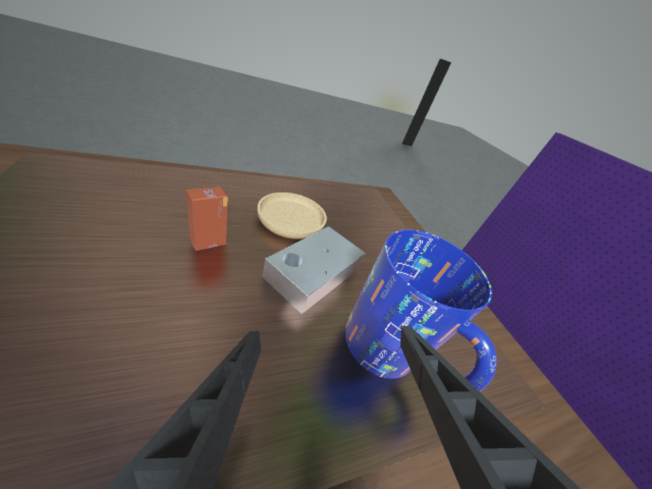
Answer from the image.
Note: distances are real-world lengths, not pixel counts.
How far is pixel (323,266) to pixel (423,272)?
8.5 cm.
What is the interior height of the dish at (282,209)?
1.0 cm.
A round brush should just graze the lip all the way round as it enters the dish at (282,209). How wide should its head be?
7.7 cm.
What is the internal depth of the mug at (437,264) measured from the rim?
8.9 cm.
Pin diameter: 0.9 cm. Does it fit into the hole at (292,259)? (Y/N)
Y.
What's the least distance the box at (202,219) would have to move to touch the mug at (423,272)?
13.7 cm.
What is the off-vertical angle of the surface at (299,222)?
90°.
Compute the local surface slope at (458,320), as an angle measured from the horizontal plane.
89°.
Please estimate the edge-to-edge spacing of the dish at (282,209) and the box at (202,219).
4.5 cm.
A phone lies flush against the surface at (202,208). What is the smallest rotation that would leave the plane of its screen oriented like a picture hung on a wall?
0°.
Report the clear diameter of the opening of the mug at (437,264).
6.8 cm.
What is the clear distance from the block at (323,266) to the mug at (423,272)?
2.9 cm.
